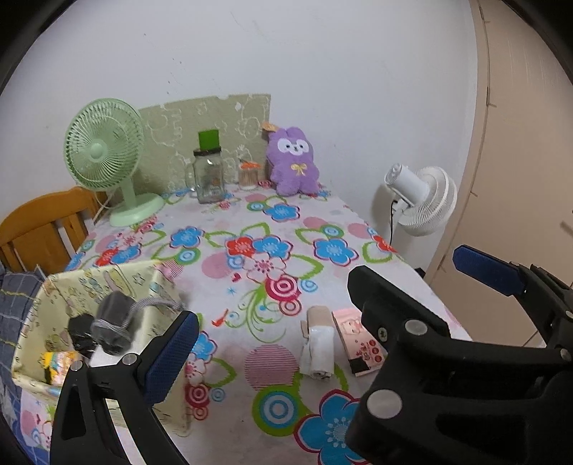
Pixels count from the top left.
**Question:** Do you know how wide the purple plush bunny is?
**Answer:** 13.1 cm

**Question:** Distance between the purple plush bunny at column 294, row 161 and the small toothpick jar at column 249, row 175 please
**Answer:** 13.2 cm

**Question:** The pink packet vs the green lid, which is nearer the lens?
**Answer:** The pink packet

